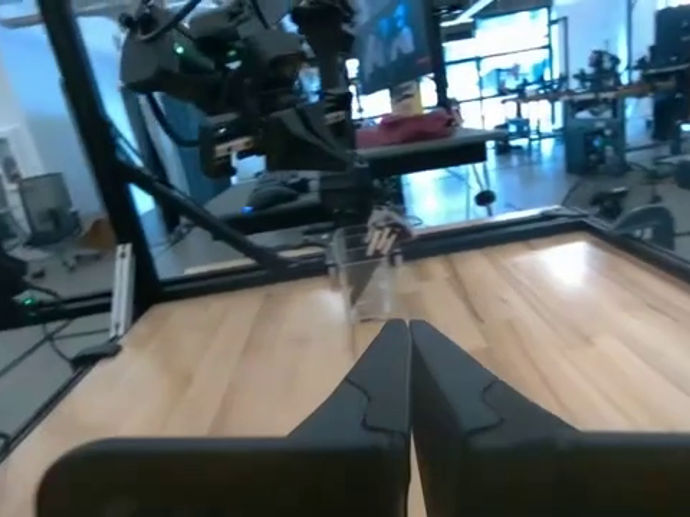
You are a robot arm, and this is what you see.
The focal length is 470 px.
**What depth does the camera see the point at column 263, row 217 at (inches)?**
42.1 inches.

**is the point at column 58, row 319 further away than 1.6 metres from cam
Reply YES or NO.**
NO.

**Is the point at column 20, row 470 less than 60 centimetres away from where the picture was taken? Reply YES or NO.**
YES.

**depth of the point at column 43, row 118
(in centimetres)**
440.7 centimetres.

